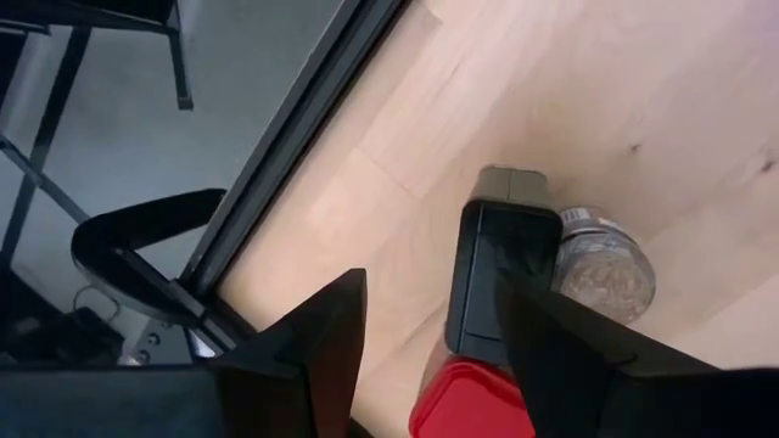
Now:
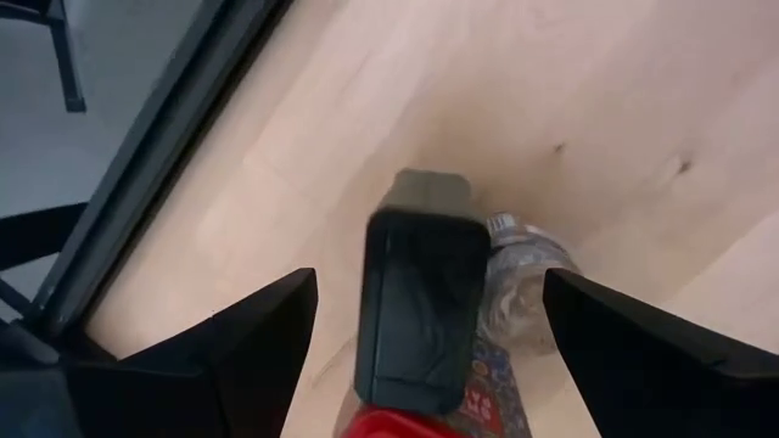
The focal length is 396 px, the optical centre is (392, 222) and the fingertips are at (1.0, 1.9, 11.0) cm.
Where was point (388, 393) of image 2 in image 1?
[472, 347]
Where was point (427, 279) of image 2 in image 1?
[510, 258]
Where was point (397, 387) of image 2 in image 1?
[480, 342]
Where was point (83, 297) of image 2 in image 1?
[221, 264]
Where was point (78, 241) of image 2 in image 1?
[222, 218]
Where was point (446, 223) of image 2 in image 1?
[526, 213]
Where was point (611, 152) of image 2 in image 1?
[688, 152]
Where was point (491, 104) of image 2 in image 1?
[571, 106]
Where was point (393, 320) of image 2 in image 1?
[480, 288]
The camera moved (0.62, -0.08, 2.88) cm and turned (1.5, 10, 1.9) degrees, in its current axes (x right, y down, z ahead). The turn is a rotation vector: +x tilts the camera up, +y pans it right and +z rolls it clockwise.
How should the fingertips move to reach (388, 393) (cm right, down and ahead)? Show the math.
Same point in image 1: (472, 347)
Lens distortion: small
Corrected for the turn = (472, 347) rotated by (-1.5, -10, -1.9) degrees = (406, 354)
Parallax in y = 354 - 393 = -39 px
Pixels from centre = 354 - 222 = 132 px
Depth = (focal length * move down - pixels from centre * move ahead) / parallax = (396 * (-0.08) - 132 * 2.88) / (-39) = (-31.68 - 380.16) / (-39) = -411.84 / (-39) = 10.6 cm
Right of the camera = (x - centre x) * depth / focal length = (388 - 392) * 10.6 / 396 = -0.1 cm
Down from the camera = (y - centre y) * depth / focal length = (393 - 222) * 10.6 / 396 = 4.6 cm
Offset = (right, down, depth) - fingertips = (-0.1, 4.6, 10.6) - (1.0, 1.9, 11.0) = (-1.1, 2.7, -0.4) cm
If I closed now, would that point be between the fingertips? no
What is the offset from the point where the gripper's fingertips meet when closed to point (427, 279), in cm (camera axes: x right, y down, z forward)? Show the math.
Same point in image 1: (510, 258)
Lens distortion: small
Corrected for the turn = (510, 258) rotated by (-1.5, -10, -1.9) degrees = (439, 264)
Parallax in y = 264 - 279 = -15 px
Pixels from centre = 264 - 222 = 42 px
Depth = (focal length * move down - pixels from centre * move ahead) / parallax = (396 * (-0.08) - 42 * 2.88) / (-15) = (-31.68 - 120.96) / (-15) = -152.64 / (-15) = 10.2 cm
Right of the camera = (x - centre x) * depth / focal length = (427 - 392) * 10.2 / 396 = 0.9 cm
Down from the camera = (y - centre y) * depth / focal length = (279 - 222) * 10.2 / 396 = 1.5 cm
Offset = (right, down, depth) - fingertips = (0.9, 1.5, 10.2) - (1.0, 1.9, 11.0) = (-0.1, -0.4, -0.8) cm
If I closed now, would that point be between the fingertips? yes
